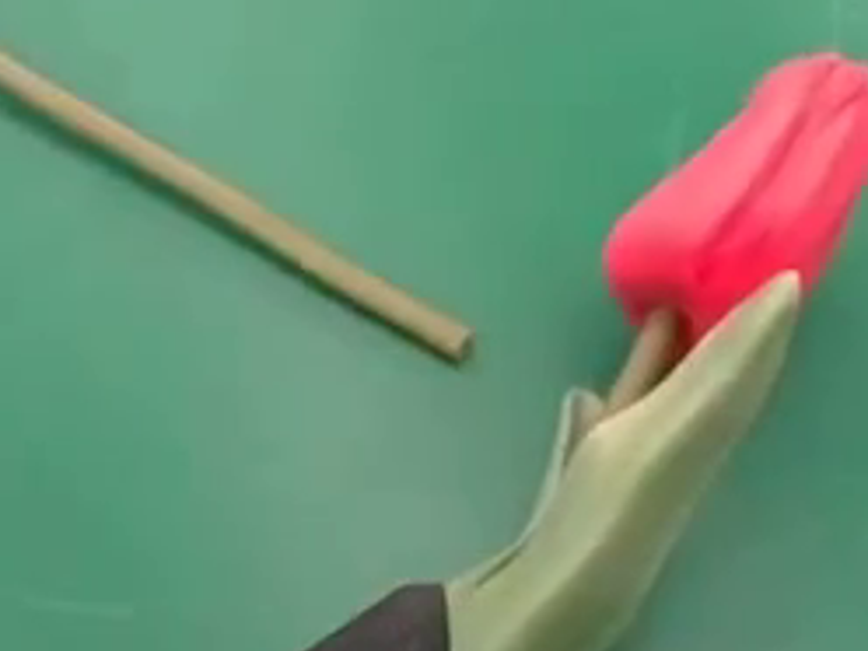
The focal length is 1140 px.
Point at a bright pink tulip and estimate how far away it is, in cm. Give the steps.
Location: (740, 222)
Opposite edges: (707, 148), (825, 268)
Apparent span = √((825 - 707)² + (268 - 148)²) = 168 px
Real span ≈ 2.3 cm
Depth = focal length · real span / apparent span = 1140 · 2.3 / 168 = 15.6 cm
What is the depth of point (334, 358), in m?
0.17
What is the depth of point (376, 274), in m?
0.18
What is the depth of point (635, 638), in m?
0.15
